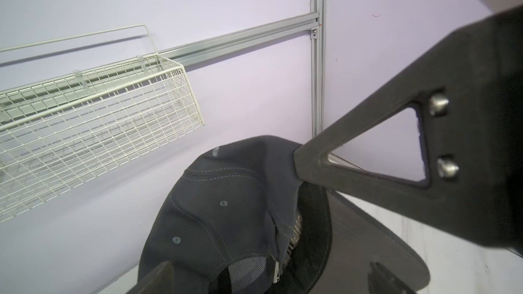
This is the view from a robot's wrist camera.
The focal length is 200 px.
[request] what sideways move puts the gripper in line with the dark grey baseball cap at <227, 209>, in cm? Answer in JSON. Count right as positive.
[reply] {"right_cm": -4.5}
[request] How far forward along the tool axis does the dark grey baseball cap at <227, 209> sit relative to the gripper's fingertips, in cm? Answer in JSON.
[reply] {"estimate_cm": 9.0}
